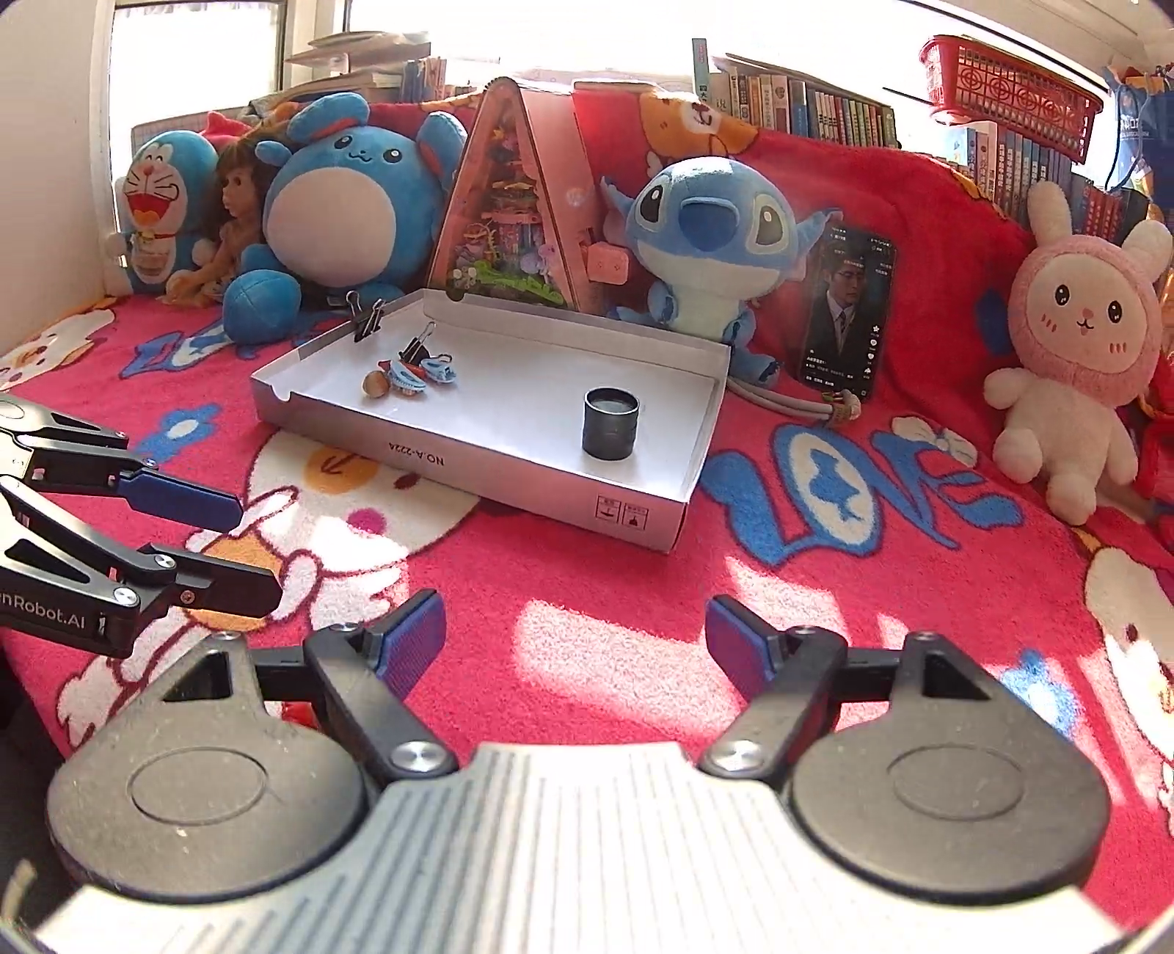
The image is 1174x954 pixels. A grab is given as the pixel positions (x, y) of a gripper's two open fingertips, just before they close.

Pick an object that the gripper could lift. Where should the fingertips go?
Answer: [[568, 438], [644, 454]]

